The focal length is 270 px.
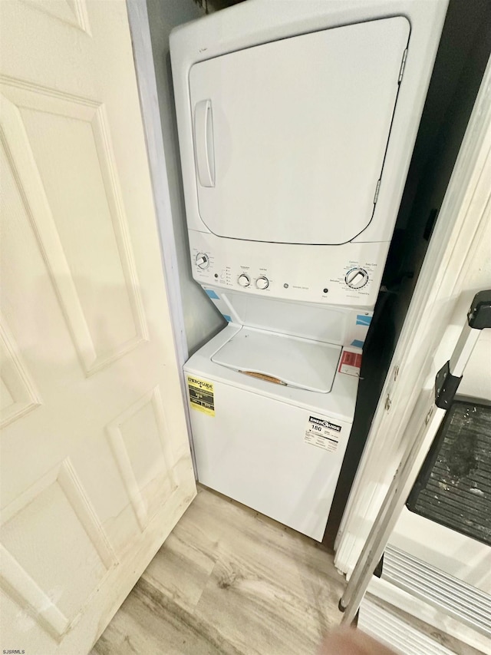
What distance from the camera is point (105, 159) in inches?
26.4

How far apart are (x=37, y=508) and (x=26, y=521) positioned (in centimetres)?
3

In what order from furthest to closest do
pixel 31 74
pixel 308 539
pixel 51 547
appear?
pixel 308 539, pixel 51 547, pixel 31 74

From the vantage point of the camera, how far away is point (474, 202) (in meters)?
0.48

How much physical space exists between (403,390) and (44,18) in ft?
3.54

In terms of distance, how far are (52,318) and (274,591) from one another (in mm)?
1324

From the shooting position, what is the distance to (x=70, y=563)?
2.59ft

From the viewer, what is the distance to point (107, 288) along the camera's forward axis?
74cm

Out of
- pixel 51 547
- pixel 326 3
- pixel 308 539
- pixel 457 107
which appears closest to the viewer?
pixel 326 3

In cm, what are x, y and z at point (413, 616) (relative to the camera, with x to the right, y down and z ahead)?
(65, 111, 104)

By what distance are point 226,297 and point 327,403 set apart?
0.58 meters

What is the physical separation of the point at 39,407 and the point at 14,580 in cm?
43

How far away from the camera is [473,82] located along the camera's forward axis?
72 centimetres

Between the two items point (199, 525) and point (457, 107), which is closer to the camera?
point (457, 107)

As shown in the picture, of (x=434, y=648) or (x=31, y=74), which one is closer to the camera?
(x=31, y=74)

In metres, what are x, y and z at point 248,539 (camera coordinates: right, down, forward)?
(0.01, 0.99, 1.27)

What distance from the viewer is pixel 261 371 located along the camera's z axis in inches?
40.1

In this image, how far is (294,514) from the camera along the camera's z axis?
1172 millimetres

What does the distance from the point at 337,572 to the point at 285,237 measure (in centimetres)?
139

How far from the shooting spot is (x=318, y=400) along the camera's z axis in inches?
36.0

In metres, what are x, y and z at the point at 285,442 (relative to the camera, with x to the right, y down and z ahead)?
(0.15, 0.43, 1.01)

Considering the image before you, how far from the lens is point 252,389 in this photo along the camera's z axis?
0.97 meters
